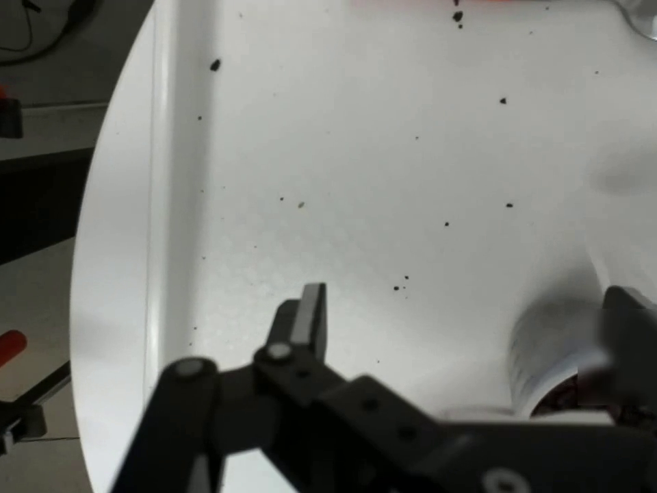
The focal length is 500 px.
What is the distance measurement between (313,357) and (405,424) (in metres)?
0.03

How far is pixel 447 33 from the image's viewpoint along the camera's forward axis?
0.24 metres

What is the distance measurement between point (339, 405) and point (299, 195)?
20.1 centimetres

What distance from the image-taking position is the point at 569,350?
20.9cm

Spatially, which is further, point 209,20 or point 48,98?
point 48,98

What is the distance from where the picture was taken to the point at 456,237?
0.27 metres

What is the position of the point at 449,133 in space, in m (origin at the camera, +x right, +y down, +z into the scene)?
(0.063, -0.059, 0.258)

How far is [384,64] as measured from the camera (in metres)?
0.26

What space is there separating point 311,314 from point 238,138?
0.17m

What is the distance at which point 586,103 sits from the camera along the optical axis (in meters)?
0.24

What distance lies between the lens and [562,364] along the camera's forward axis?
0.647 ft

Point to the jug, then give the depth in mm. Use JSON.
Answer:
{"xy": [534, 342], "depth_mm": 245}

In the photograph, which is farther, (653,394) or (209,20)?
(209,20)

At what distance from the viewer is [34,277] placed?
1.23 m

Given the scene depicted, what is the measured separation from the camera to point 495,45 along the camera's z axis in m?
0.24

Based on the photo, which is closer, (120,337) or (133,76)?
(133,76)

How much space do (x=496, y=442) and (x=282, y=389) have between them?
4.4 cm

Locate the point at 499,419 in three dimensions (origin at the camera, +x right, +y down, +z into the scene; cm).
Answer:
(10.4, 10.5, 29.7)
